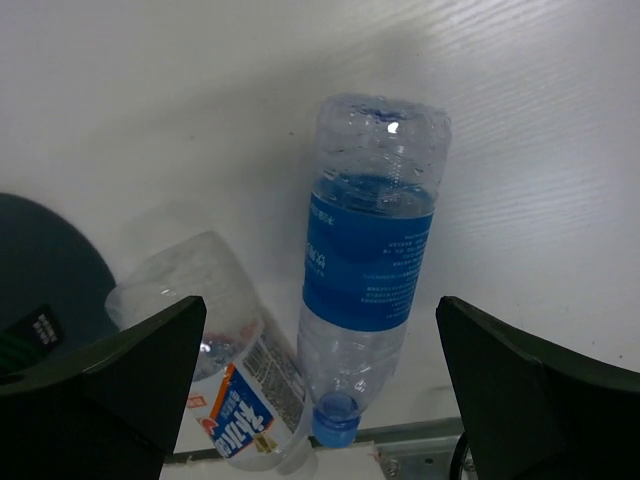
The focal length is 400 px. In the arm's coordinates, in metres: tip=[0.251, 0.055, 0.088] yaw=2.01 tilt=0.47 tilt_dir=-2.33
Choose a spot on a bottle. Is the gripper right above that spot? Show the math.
Bottle: at (381, 147)
Going straight down, the gripper lands at: (336, 257)
Error right in the picture ~ 0.018 m
Error up in the picture ~ 0.050 m
Picture right, in the arm's axes = (cos(yaw), sin(yaw)) = (cos(2.01), sin(2.01)) = (-0.425, 0.905)
Picture up, in the arm's axes = (-sin(yaw), cos(yaw)) = (-0.905, -0.425)
Move = error right * picture right + error up * picture up = 0.018 * (-0.425, 0.905) + 0.050 * (-0.905, -0.425) = (-0.053, -0.005) m
Target = tip + move = (0.251, 0.055) + (-0.053, -0.005) = (0.198, 0.050) m
Distance to move = sqrt((-0.053)**2 + (-0.005)**2) = 0.053 m
Lined up (within 0.02 m)? 0.053 >= 0.02, so no
